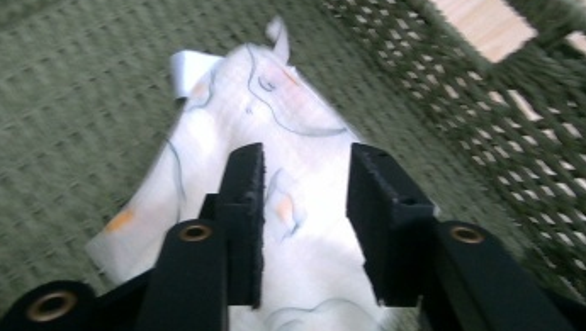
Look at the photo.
**Question:** What depth does the camera see the surface at [185, 44] at? Give it in m. Answer in a sentence.
**Answer:** It's 0.224 m away.

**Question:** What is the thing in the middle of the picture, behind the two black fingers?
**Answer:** A white patterned cloth

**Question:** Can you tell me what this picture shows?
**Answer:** A black two-fingered gripper is held over a white cloth with faint line drawings and orange patches, lying on a dark green woven surface.

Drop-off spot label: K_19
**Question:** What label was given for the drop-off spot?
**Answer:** K_19

